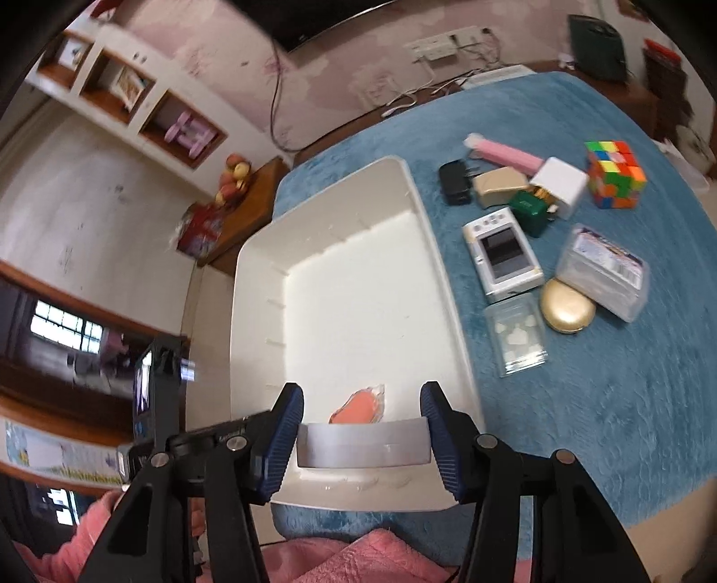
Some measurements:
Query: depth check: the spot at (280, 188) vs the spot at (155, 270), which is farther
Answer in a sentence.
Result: I'd go with the spot at (155, 270).
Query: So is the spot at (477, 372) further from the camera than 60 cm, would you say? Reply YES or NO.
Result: NO
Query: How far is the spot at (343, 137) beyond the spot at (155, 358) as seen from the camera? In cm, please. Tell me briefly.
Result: Close to 86.2 cm.
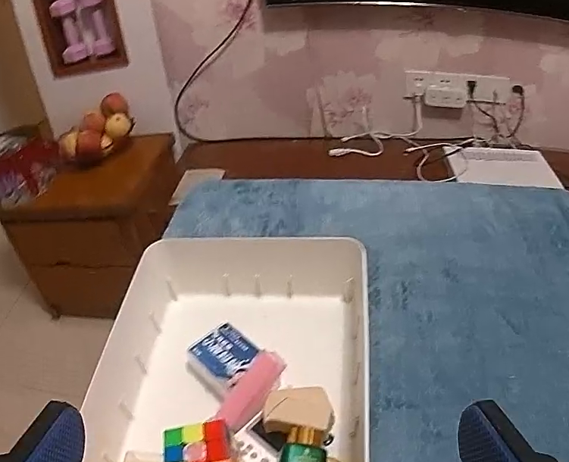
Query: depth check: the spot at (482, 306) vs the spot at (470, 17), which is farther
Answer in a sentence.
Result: I'd go with the spot at (470, 17).
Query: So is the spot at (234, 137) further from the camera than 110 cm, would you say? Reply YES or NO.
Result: YES
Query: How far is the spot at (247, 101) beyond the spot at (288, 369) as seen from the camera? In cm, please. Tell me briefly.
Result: Close to 100.0 cm.
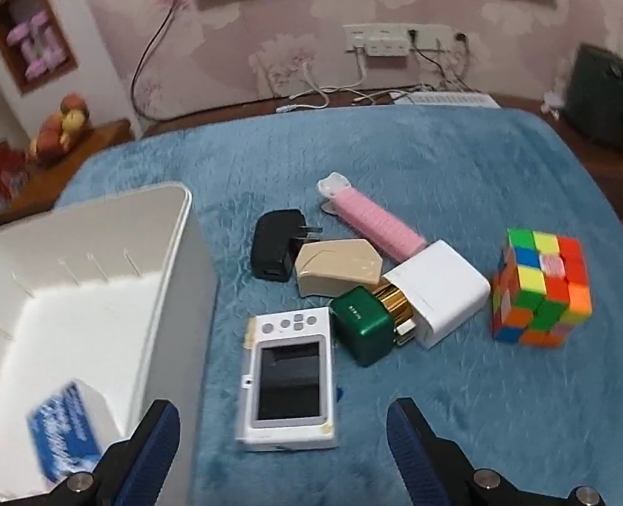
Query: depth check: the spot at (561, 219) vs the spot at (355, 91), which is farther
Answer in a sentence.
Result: I'd go with the spot at (355, 91).
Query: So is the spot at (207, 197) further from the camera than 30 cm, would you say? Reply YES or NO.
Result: YES
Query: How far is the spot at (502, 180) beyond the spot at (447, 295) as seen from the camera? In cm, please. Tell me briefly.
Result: Close to 11.2 cm.
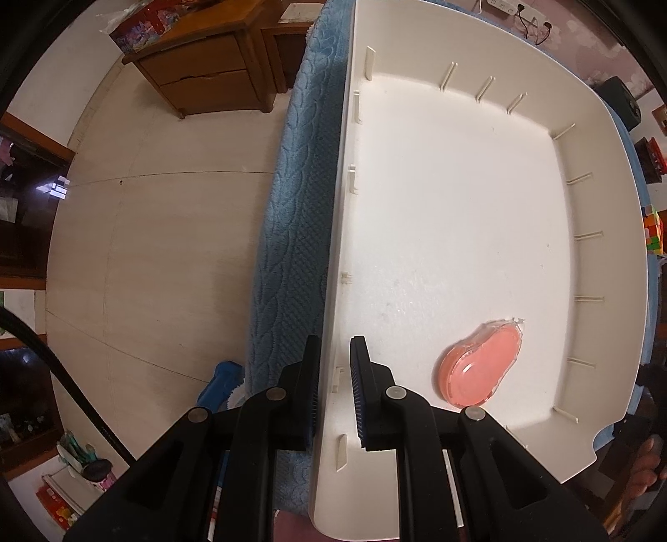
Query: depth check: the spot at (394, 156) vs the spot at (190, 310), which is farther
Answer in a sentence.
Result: I'd go with the spot at (190, 310).
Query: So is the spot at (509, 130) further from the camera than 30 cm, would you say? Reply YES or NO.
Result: NO
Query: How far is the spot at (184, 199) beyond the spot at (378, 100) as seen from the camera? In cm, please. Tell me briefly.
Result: Close to 75.4 cm.
